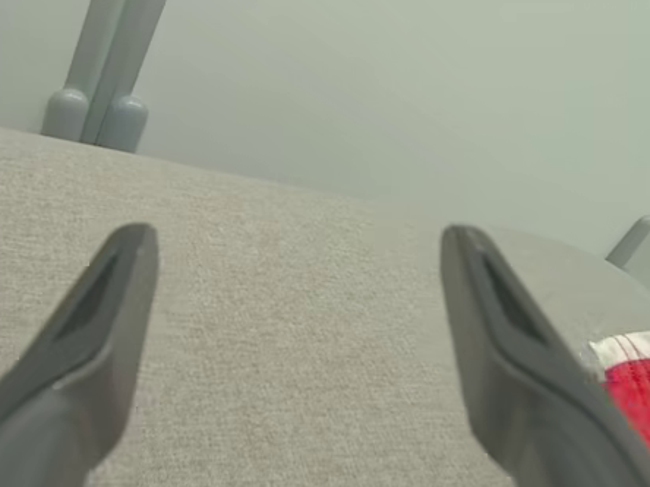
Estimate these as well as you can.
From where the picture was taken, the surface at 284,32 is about 73.7 cm away.
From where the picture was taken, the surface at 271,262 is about 37.4 cm away.
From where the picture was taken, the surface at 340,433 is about 29.4 cm away.
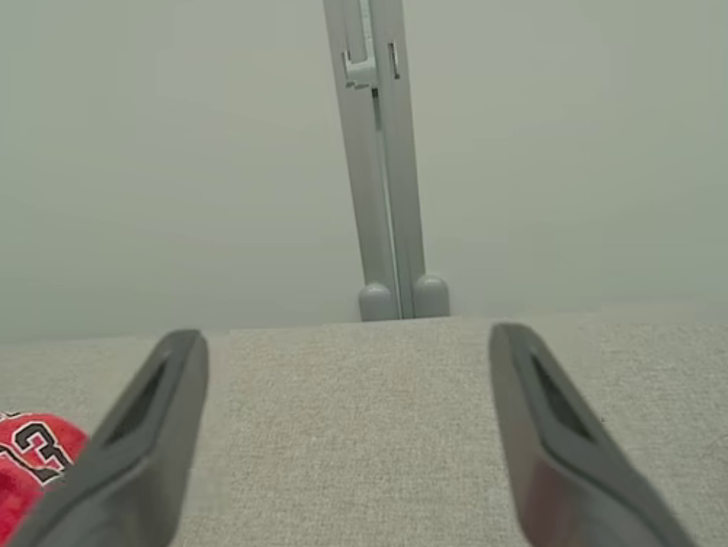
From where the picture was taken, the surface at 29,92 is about 73.6 cm away.
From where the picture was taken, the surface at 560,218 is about 76.9 cm away.
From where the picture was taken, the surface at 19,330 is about 85.3 cm away.
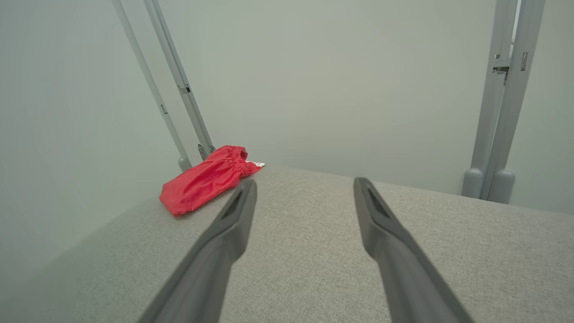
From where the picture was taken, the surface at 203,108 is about 98.2 cm away.
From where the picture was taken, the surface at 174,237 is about 36.3 cm away.
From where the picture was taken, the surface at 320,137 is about 75.1 cm away.
